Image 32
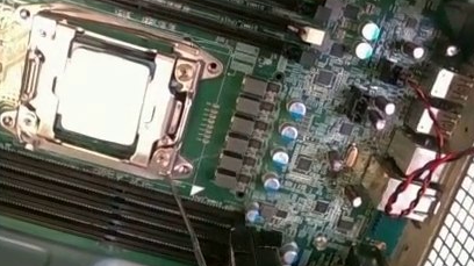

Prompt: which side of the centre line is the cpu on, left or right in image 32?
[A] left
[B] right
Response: [A] left

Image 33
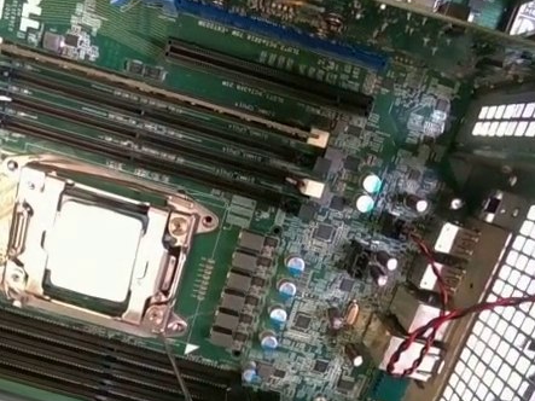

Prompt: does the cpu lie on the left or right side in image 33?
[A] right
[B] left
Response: [B] left

